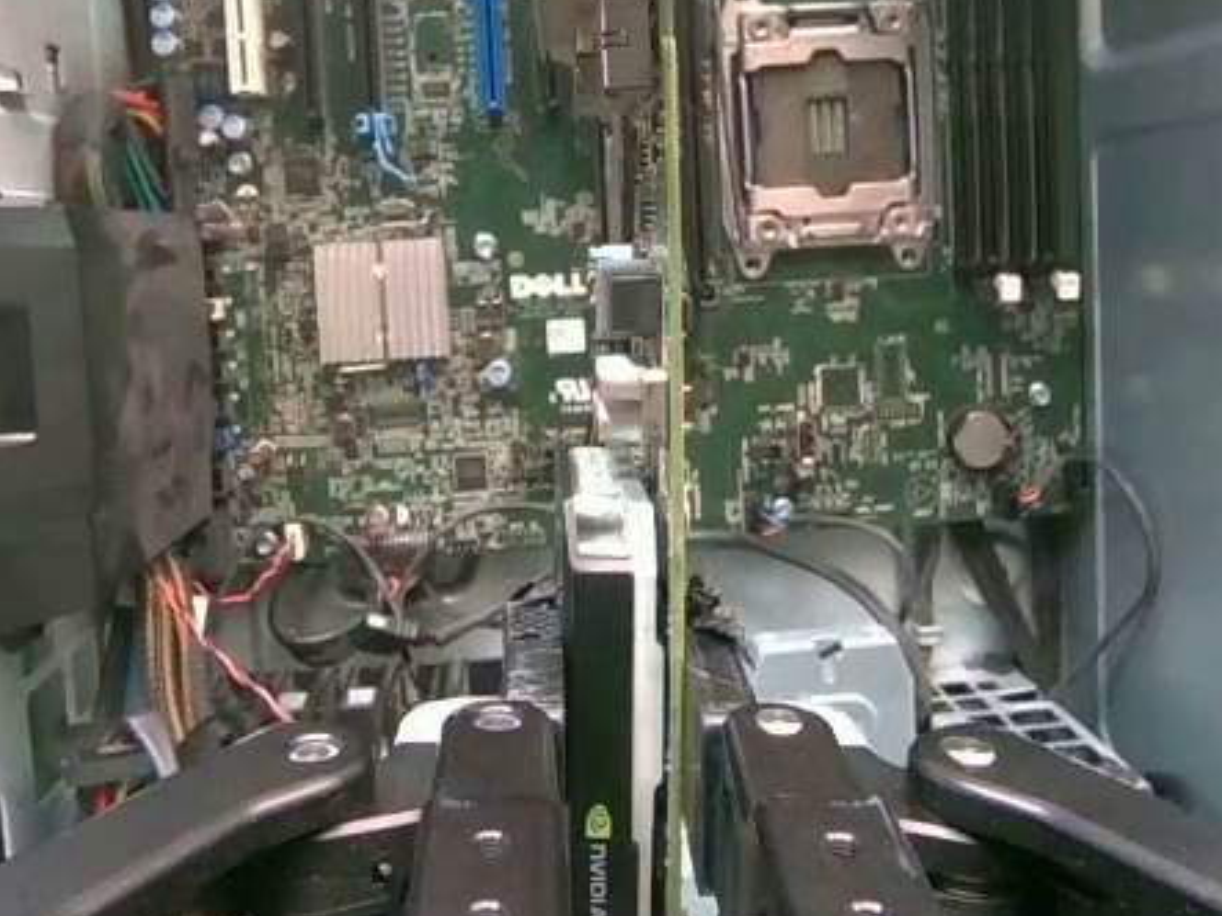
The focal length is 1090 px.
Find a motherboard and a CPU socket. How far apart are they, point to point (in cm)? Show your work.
Motherboard: at (437, 238), depth ≈ 37.3 cm
CPU socket: at (823, 86), depth ≈ 37.7 cm
Difference across the image ≈ 14.4 cm
Depth difference = 37.7 − 37.3 = 0.4 cm
Straight-line distance = √(difference across the image² + depth difference²) = √(14.4² + 0.4²) = 14.4 cm
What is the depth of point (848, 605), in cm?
40.1
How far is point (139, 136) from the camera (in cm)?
33.5
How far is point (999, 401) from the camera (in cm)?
39.0
